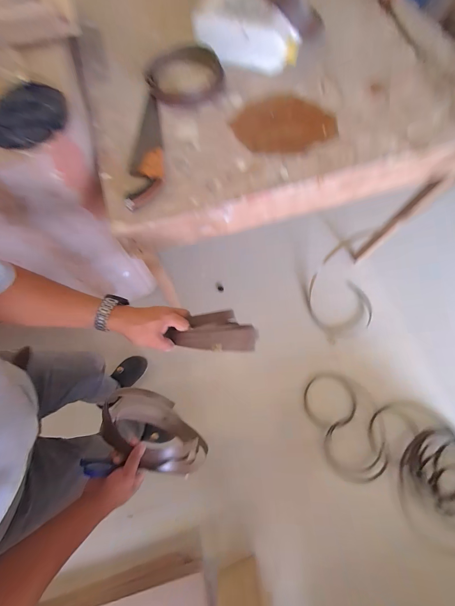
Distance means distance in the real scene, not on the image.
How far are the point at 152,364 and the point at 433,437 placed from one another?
1.22 meters

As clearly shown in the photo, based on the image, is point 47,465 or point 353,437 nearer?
point 47,465

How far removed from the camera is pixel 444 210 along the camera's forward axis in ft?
5.68

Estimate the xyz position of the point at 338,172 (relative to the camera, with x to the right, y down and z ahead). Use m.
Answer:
(0.252, -0.301, 0.584)

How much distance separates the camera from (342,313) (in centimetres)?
130.5

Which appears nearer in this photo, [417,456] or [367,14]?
[367,14]

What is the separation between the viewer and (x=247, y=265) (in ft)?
3.85

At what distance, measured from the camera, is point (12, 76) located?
0.56m

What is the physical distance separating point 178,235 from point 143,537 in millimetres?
1151

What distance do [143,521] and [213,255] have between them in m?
1.10

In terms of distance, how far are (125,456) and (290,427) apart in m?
0.75

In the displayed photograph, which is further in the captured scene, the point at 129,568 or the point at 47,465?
the point at 129,568

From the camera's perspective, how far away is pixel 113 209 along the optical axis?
54.6cm

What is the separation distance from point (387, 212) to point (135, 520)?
1.51 metres

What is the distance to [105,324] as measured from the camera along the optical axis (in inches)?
16.41

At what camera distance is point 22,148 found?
484mm

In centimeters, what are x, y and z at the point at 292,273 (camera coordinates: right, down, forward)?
(29.3, -13.8, 119.4)

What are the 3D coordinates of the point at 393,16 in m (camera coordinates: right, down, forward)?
(0.557, -0.968, 0.835)

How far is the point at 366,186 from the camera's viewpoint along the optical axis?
63.6 cm

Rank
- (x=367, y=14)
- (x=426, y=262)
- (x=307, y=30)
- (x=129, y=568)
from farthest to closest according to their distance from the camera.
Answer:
(x=426, y=262) > (x=129, y=568) > (x=367, y=14) > (x=307, y=30)

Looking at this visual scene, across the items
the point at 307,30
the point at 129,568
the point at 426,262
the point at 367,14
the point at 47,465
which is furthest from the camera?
the point at 426,262

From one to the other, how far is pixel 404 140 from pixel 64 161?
792 millimetres

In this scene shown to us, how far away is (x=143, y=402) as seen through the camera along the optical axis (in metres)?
0.76
